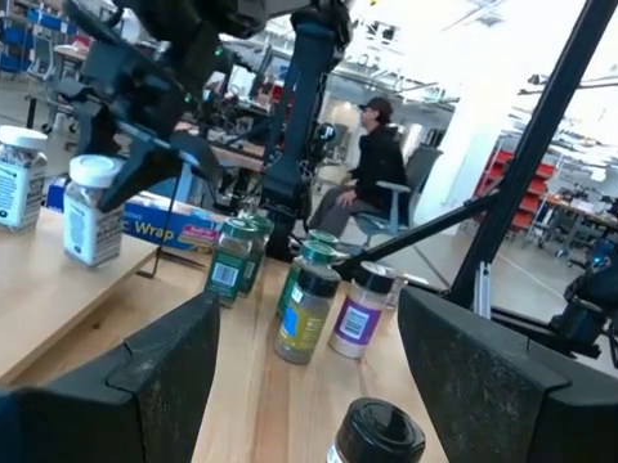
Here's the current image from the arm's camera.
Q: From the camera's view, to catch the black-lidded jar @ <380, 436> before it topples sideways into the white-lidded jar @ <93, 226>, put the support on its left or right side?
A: left
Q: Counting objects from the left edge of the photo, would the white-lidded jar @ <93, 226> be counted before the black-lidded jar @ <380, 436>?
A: yes
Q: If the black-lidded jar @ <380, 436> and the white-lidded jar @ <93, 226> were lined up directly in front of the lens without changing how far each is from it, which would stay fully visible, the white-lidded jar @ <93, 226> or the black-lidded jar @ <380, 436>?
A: the black-lidded jar
